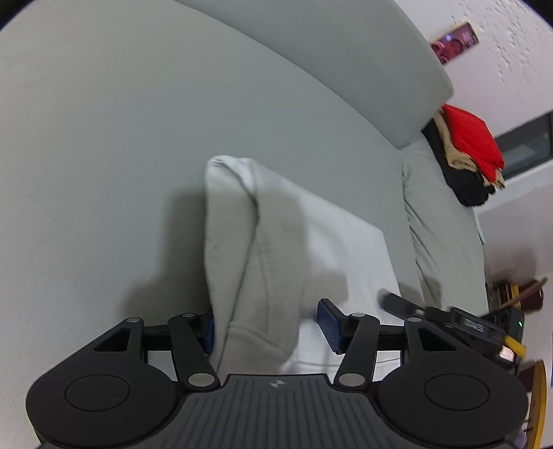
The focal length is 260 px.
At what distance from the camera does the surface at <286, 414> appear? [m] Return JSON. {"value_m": 0.05}
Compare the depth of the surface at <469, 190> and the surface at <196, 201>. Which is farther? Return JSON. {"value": "surface at <469, 190>"}
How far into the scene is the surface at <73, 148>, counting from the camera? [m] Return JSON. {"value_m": 0.13}
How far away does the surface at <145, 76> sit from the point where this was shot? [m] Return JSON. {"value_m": 0.19}
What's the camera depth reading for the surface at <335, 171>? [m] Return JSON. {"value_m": 0.33}
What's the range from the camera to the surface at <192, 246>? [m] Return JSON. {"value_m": 0.17}
